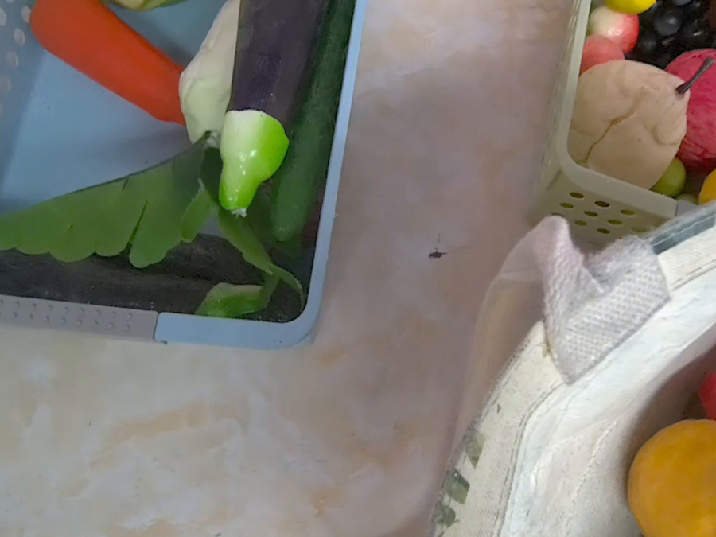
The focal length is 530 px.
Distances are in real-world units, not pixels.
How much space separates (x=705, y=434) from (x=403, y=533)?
6.27 inches

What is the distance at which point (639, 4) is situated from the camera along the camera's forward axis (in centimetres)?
31.8

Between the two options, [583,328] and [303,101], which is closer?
[583,328]

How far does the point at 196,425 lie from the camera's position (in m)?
0.30

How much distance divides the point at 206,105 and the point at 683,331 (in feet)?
0.76

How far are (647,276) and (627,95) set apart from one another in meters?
0.17

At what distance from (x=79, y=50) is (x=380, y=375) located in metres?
0.24

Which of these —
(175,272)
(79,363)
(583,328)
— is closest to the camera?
(583,328)

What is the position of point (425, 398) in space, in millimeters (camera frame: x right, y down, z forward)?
(41, 69, 303)

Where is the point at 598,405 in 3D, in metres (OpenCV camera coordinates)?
(0.084, 0.044, 0.176)

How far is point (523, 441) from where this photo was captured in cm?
16.0

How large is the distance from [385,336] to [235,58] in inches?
6.21

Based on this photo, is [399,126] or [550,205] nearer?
[550,205]

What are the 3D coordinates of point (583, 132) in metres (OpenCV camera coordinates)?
(0.126, -0.071, 0.283)

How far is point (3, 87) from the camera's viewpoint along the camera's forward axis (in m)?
0.33

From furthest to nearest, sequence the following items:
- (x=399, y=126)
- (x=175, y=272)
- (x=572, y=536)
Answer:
(x=399, y=126) → (x=175, y=272) → (x=572, y=536)

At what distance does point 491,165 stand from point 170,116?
19.8cm

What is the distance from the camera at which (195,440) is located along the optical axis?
29.9 cm

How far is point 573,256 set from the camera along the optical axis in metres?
0.14

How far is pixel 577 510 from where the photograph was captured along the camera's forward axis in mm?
212

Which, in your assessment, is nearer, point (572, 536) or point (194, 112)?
point (572, 536)

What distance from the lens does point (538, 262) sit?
144 millimetres

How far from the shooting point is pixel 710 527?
6.99 inches
